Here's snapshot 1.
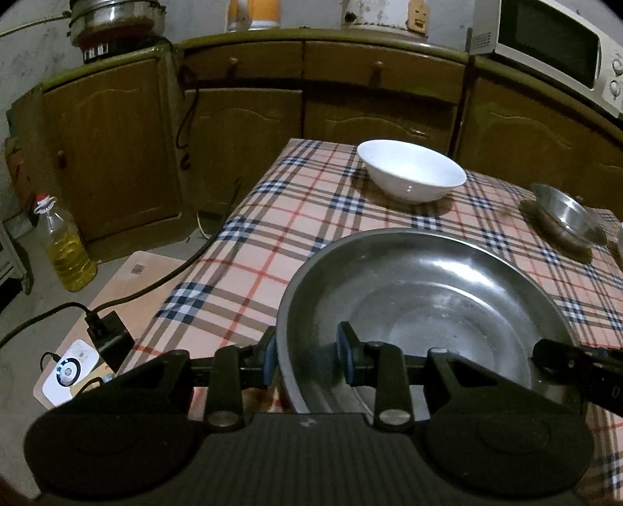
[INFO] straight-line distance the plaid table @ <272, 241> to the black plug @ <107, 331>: 185 mm
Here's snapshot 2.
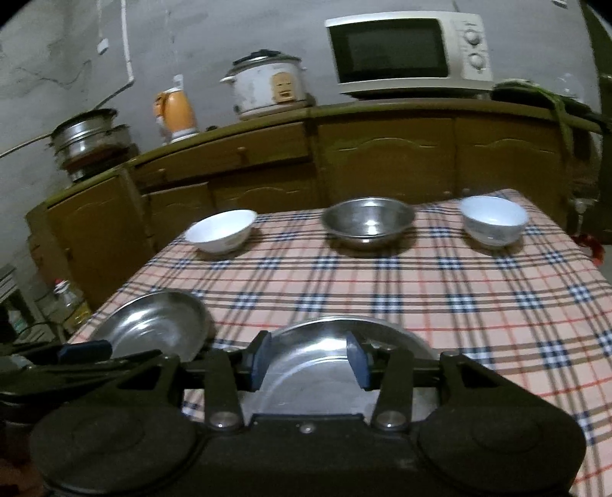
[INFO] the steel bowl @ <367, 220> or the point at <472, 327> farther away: the steel bowl @ <367, 220>
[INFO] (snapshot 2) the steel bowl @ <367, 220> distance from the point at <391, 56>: 518 mm
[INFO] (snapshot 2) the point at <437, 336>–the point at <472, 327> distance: 47 mm
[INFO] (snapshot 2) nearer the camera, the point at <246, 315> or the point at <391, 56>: the point at <246, 315>
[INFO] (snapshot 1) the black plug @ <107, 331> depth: 218 mm
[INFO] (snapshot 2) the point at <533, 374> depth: 206 mm
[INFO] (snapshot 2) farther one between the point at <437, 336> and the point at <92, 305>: the point at <92, 305>
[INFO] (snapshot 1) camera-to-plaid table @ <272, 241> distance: 277 mm
